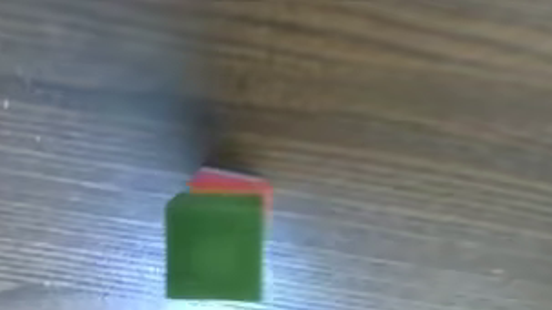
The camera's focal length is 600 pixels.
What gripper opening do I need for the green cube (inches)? ~1.2 inches
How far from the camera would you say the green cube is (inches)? ~7.2 inches
